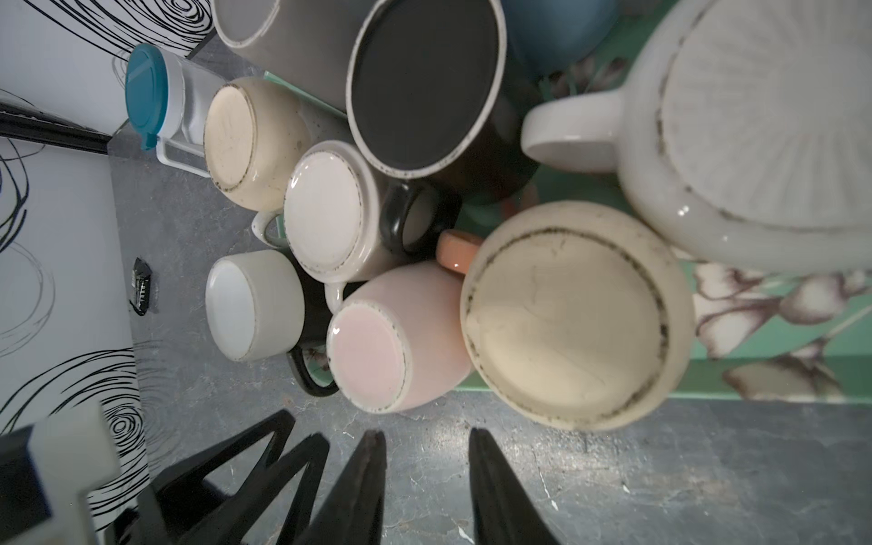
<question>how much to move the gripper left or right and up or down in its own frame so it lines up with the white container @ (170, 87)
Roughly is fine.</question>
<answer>left: 10 inches, up: 4 inches</answer>
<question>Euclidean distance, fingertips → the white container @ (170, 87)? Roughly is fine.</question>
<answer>16 inches</answer>
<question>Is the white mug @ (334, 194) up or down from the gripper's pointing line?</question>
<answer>up</answer>
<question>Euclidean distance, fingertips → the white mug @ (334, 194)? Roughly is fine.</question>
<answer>5 inches</answer>
